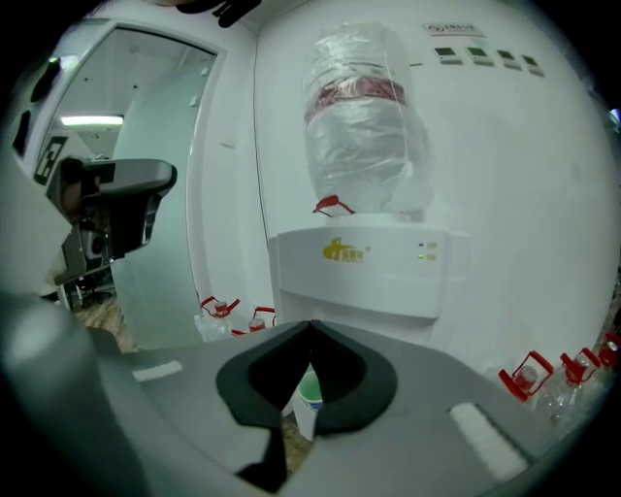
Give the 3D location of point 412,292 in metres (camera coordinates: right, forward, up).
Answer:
(0.123, 0.151, -0.056)

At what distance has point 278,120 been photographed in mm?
574

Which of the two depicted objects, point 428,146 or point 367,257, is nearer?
point 367,257

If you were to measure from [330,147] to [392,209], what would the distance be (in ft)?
0.482

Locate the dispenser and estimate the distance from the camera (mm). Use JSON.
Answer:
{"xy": [368, 277], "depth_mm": 177}

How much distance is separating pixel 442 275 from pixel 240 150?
1066 mm

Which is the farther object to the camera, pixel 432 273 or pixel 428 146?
pixel 428 146

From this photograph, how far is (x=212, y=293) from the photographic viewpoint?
75.0cm

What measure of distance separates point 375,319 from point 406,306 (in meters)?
0.046

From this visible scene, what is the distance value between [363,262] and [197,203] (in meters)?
0.892

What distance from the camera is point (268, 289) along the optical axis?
0.740 m

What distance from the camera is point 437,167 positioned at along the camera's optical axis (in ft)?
0.979

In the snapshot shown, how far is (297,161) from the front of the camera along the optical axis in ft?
1.790

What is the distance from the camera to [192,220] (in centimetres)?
66.6

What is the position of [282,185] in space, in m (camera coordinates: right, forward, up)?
(-0.121, 0.602, 0.263)

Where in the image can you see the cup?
(310, 394)

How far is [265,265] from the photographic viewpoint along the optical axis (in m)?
0.733

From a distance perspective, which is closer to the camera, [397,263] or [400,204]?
[397,263]

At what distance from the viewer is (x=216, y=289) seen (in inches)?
30.16
